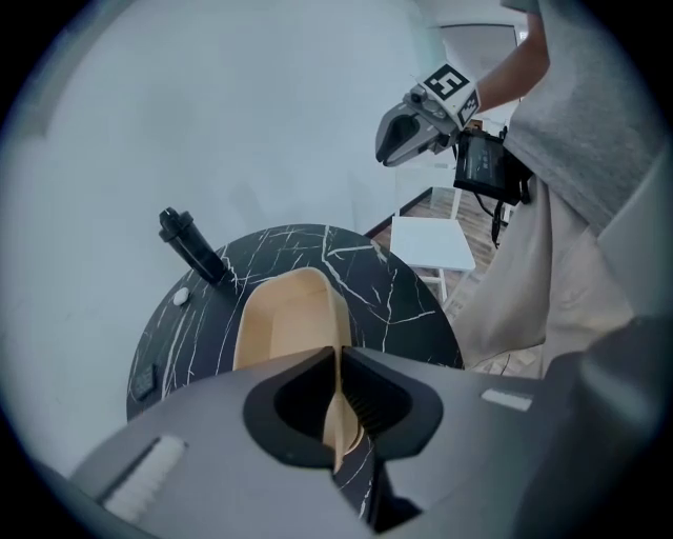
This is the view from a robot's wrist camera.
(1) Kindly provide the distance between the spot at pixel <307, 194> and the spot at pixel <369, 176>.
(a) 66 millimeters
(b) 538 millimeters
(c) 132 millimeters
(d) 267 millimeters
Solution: (b) 538 millimeters
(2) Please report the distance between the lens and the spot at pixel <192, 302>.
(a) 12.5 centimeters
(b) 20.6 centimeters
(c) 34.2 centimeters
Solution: (c) 34.2 centimeters
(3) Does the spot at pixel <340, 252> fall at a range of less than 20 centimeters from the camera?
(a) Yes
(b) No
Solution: (b) No
